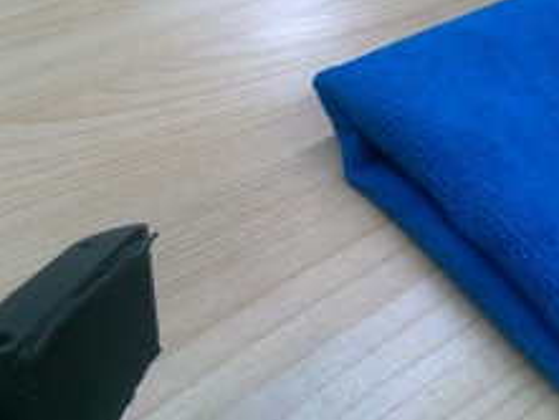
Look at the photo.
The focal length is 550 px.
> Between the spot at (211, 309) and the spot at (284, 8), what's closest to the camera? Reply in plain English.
I'd say the spot at (211, 309).
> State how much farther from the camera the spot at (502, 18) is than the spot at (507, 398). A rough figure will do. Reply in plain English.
5cm.
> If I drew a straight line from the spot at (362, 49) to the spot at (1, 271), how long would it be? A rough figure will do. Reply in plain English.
I get 15cm.
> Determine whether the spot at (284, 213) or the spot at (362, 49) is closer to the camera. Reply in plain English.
The spot at (284, 213) is closer to the camera.
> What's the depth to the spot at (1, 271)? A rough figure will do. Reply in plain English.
Roughly 16cm.
